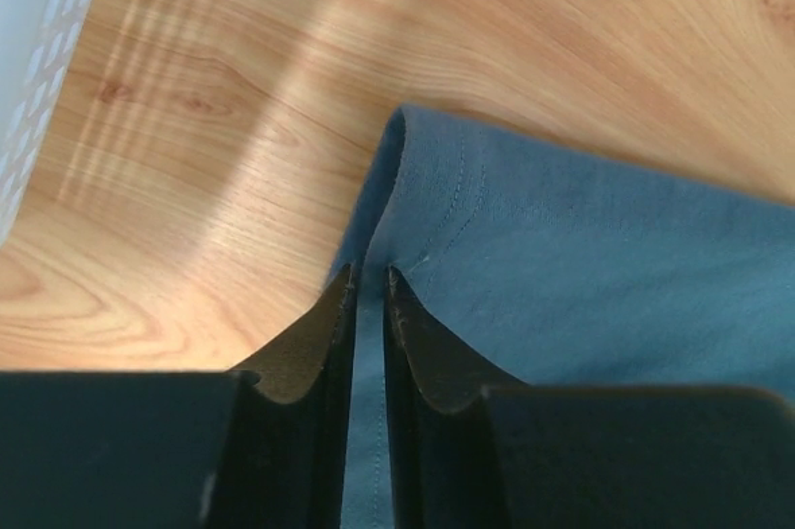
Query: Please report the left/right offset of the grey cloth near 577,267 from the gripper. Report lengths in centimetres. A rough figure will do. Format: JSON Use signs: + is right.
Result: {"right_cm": 6}
